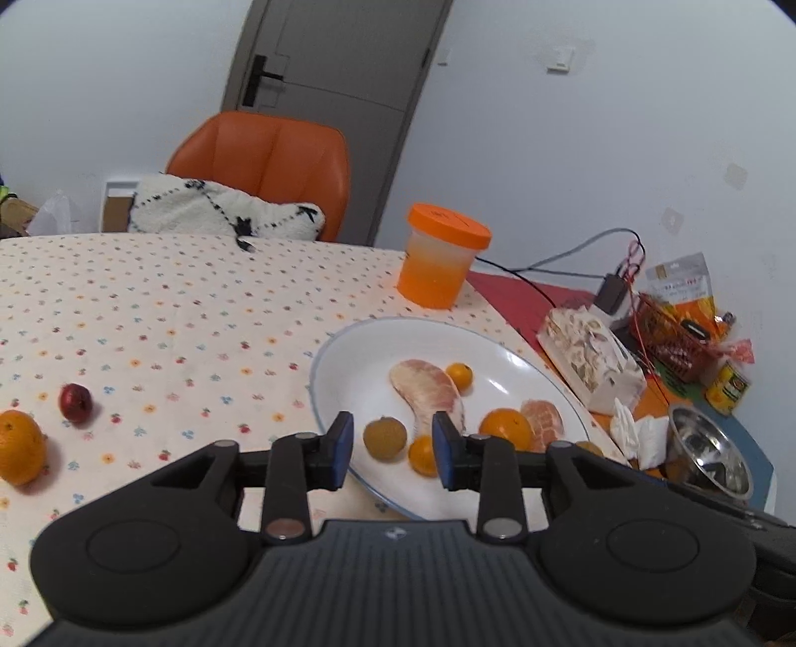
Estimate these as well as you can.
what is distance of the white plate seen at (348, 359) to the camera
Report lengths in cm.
Around 26.4cm.
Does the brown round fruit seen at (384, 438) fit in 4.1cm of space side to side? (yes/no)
Yes
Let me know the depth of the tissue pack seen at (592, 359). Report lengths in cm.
Depth: 34.9cm.
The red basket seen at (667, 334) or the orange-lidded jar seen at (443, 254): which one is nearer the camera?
The orange-lidded jar is in front.
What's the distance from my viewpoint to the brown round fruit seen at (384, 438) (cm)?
I'd estimate 21.3cm.
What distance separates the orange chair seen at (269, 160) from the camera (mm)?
It's roughly 815mm from the lens.
